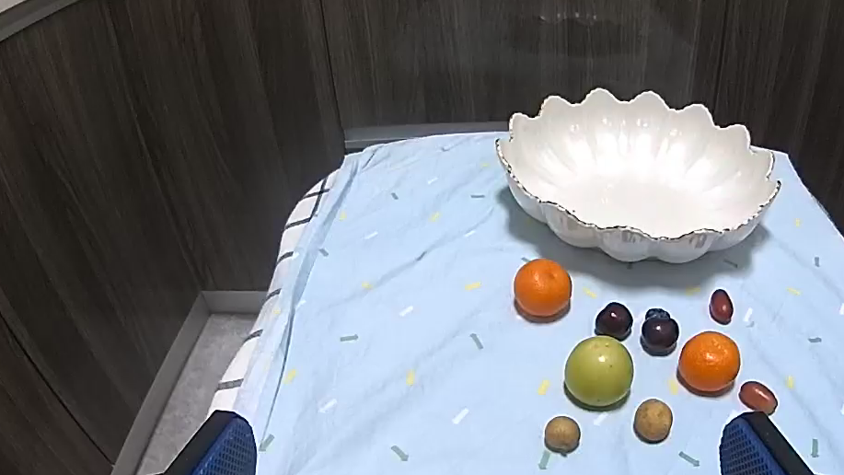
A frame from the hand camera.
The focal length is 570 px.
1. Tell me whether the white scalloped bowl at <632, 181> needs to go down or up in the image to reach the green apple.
down
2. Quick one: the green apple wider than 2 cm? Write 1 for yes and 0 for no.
1
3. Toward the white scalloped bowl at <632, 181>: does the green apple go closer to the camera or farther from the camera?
farther
